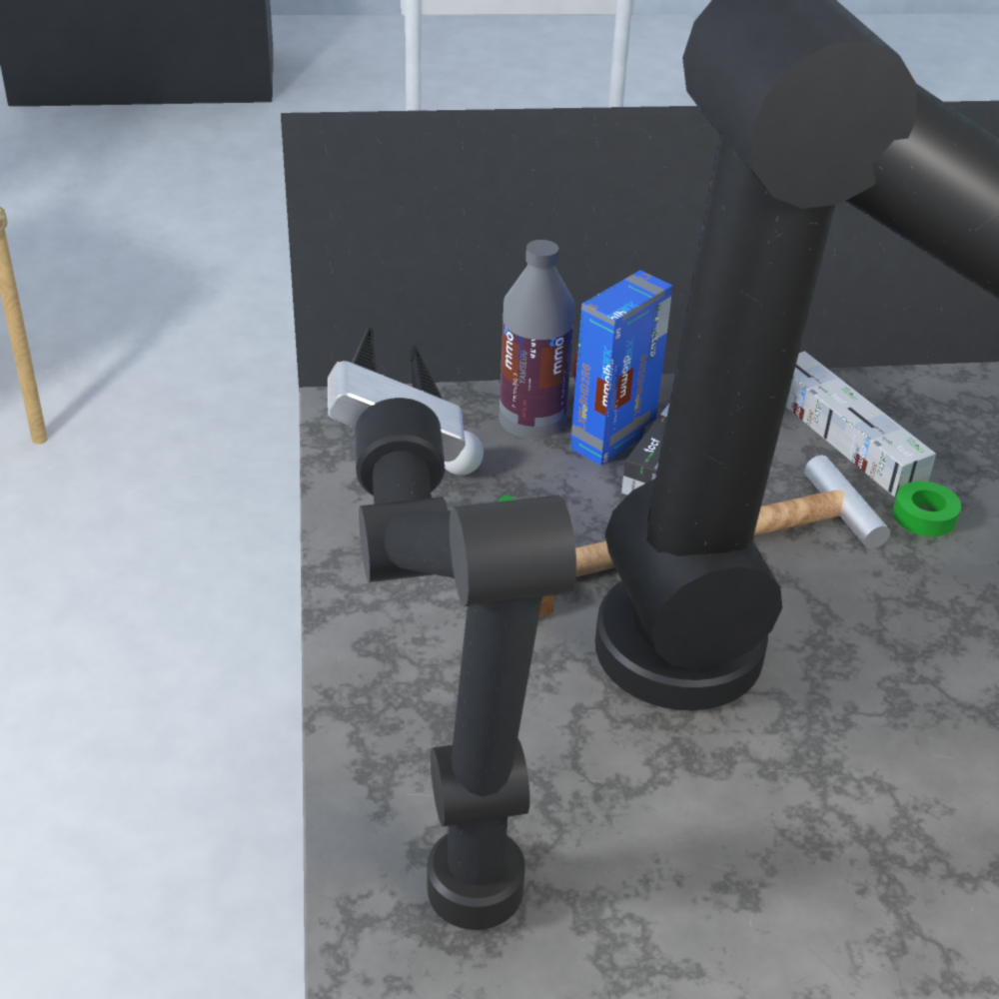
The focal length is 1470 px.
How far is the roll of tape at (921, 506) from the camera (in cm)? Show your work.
Actual size ≈ 5.8 cm
Edge pixels: (895, 499), (958, 517)
Apparent size = √((958 - 895)² + (517 - 499)²) = 66 px
Distance = focal length × actual size / apparent size = 1470 × 5.8 / 66 = 129.2 cm
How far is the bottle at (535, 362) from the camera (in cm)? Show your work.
Actual size ≈ 20.2 cm
Edge pixels: (532, 438), (542, 239)
Apparent size = √((542 - 532)² + (438 - 239)²) = 199 px
Distance = focal length × actual size / apparent size = 1470 × 20.2 / 199 = 149.2 cm
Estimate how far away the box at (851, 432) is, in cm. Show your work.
Actual size ≈ 5.6 cm
Edge pixels: (838, 450), (873, 405)
Apparent size = √((873 - 838)² + (450 - 405)²) = 57 px
Distance = focal length × actual size / apparent size = 1470 × 5.6 / 57 = 144.4 cm
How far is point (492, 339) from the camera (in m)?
1.851
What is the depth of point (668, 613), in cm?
111.5
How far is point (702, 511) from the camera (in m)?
1.088
